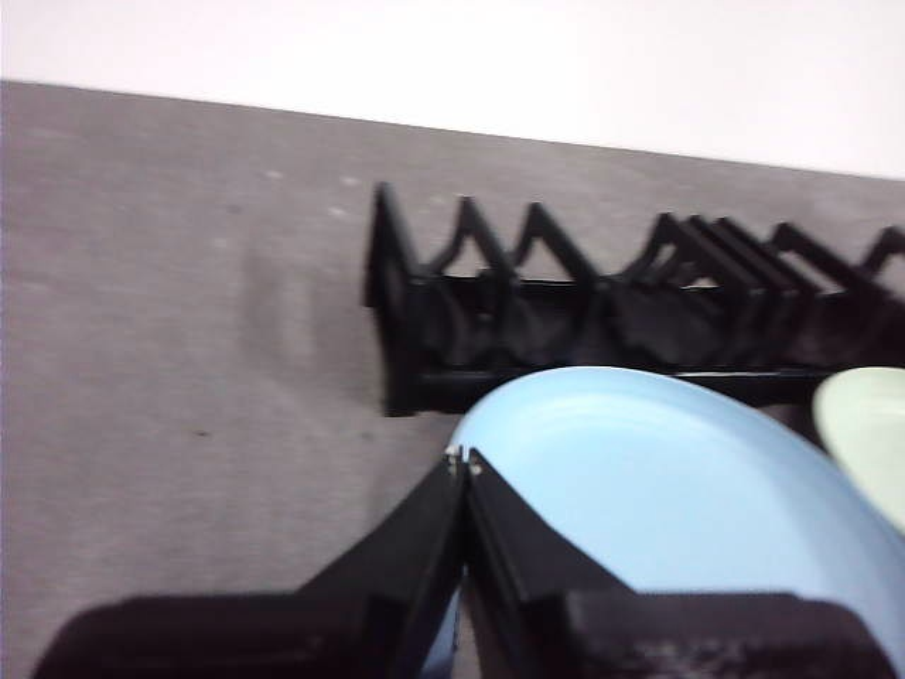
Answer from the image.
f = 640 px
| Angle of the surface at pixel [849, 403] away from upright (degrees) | 48 |
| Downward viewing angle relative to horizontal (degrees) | 33 |
